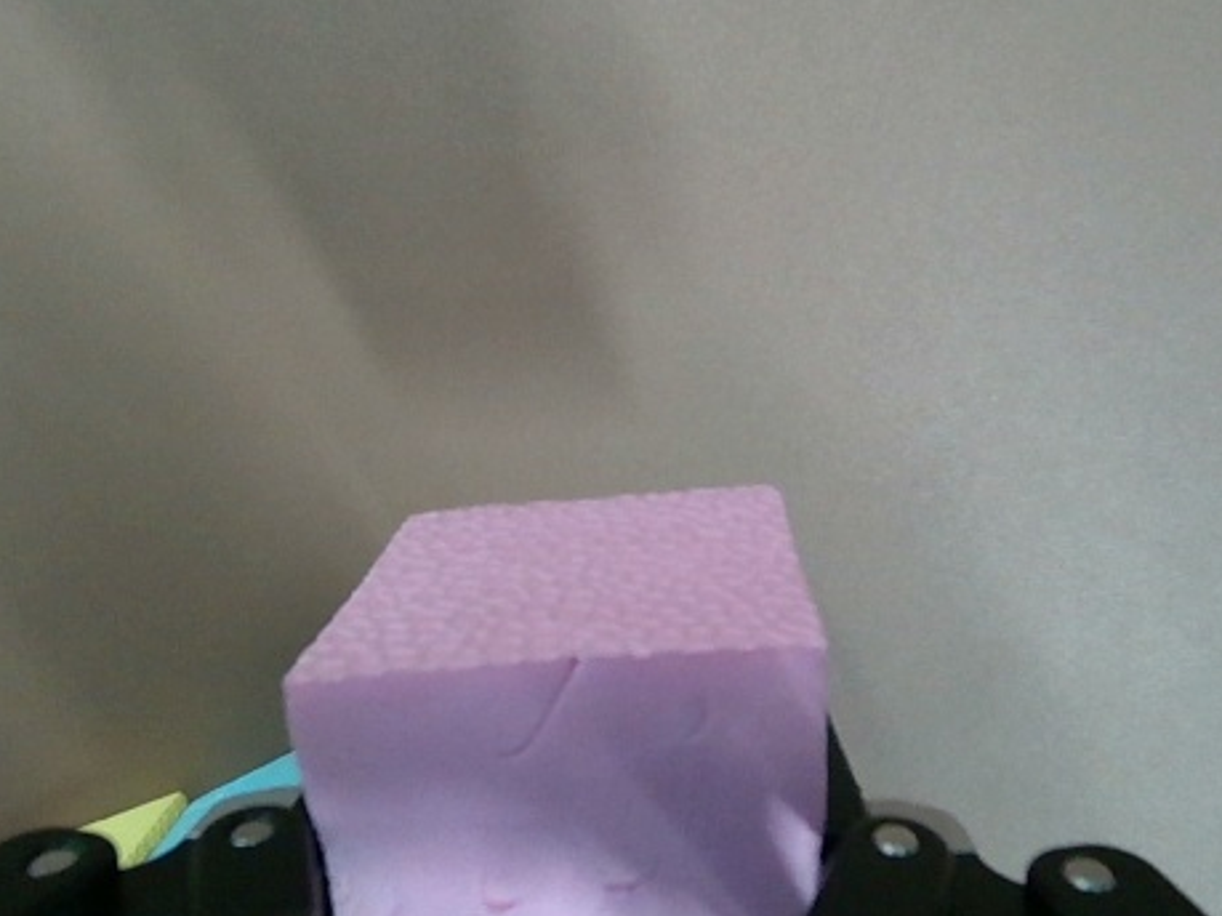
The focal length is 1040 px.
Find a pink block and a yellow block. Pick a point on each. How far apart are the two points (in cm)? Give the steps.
Pink block: at (560, 706), depth ~ 11.0 cm
Yellow block: at (139, 826), depth ~ 34.5 cm
Difference across the image ~ 20.2 cm
Depth difference = 34.5 - 11.0 = 23.5 cm
Straight-line distance = sqrt(difference across the image**2 + depth difference**2) = sqrt(20.2**2 + 23.5**2) = 31.0 cm
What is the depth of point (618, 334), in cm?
29.7
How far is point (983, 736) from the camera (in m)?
0.33
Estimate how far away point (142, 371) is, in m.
0.31
